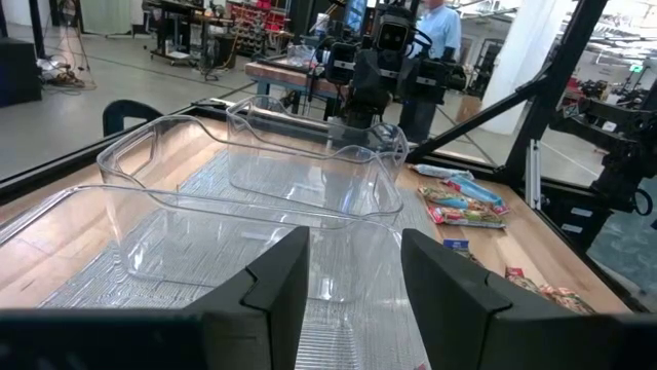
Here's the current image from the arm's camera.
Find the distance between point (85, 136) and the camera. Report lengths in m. 2.492 m.
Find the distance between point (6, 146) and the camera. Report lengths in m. 2.171 m.
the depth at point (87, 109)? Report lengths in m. 3.015 m.
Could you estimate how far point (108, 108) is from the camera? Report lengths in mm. 589 mm.
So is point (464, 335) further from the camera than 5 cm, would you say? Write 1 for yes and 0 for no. 1
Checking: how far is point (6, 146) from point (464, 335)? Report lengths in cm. 303.4 cm.
